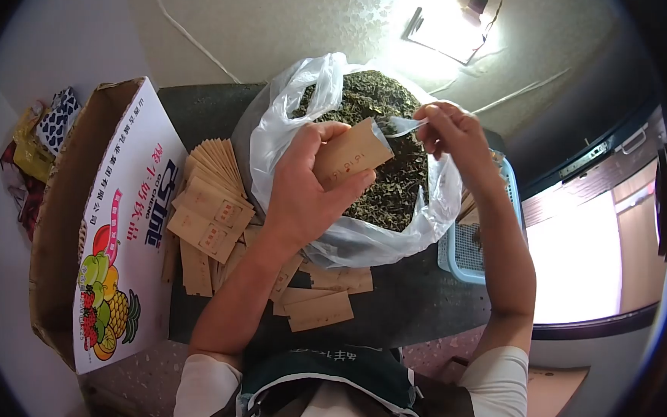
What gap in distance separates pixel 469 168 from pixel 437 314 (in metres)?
0.342

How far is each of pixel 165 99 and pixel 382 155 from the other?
589 millimetres

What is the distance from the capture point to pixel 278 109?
238mm

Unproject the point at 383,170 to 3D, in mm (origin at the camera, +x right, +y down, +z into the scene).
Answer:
(77, -58, 354)

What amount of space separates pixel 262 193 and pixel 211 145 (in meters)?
0.147

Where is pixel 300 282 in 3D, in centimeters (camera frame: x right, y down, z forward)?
(-5.6, 12.8, 38.4)

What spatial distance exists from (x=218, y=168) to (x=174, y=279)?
0.216m

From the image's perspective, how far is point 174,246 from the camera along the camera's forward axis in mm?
315

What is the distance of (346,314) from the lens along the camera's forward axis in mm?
369

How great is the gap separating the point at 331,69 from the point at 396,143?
153 mm

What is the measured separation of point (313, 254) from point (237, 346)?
6.51 inches

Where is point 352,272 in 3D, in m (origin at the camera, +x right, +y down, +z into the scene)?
(0.034, 0.110, 0.394)

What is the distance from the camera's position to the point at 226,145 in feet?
1.108

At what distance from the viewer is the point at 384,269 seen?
424 mm

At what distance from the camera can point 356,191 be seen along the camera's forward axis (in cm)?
22.1

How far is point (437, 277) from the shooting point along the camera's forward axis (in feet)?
1.463

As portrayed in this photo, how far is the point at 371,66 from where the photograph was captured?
38.4 cm

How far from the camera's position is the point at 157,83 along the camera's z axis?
1.423ft
